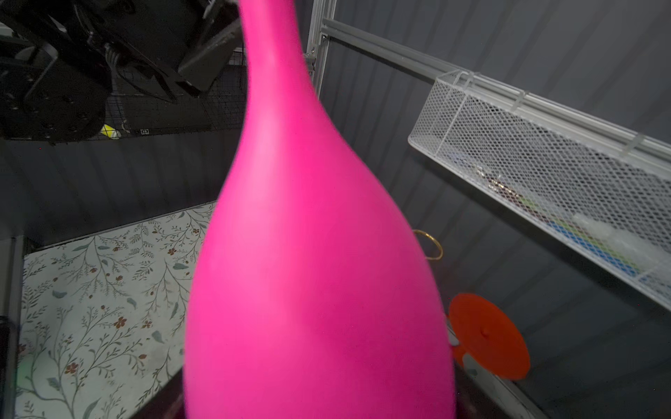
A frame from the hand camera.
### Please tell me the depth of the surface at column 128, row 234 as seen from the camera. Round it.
58 centimeters.

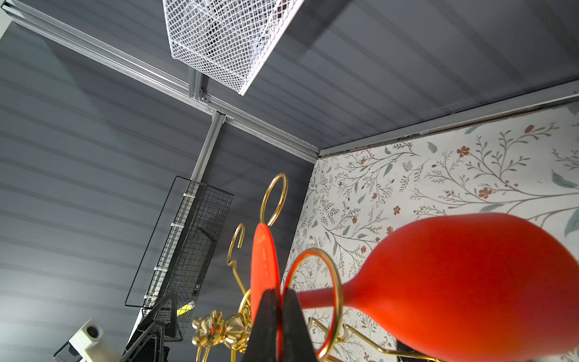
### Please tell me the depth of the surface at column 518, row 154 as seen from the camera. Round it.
32 centimeters.

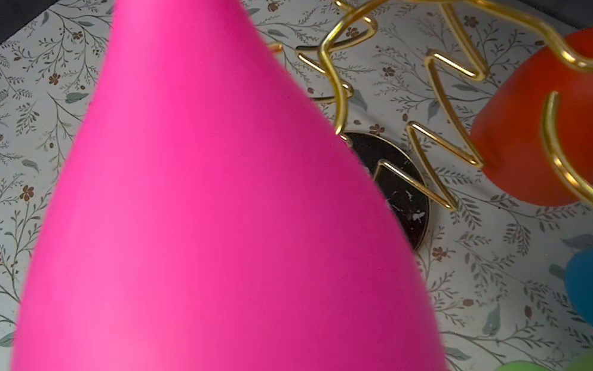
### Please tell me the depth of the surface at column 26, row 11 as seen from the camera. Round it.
61 centimeters.

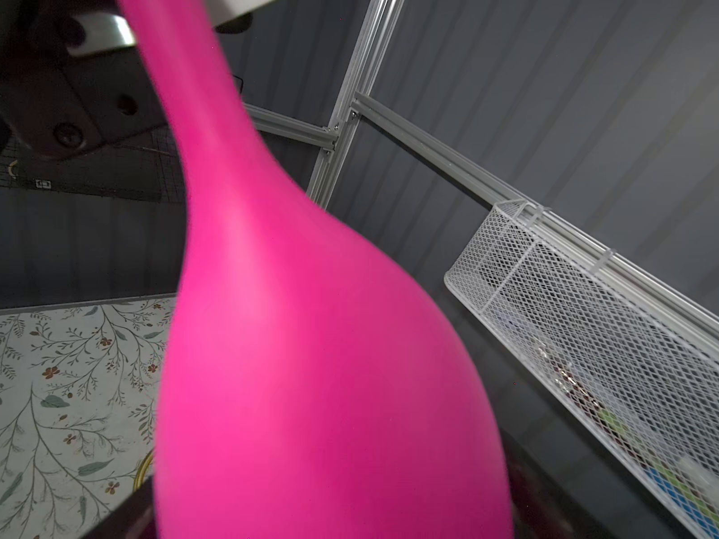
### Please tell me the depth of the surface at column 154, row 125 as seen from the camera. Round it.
12 centimeters.

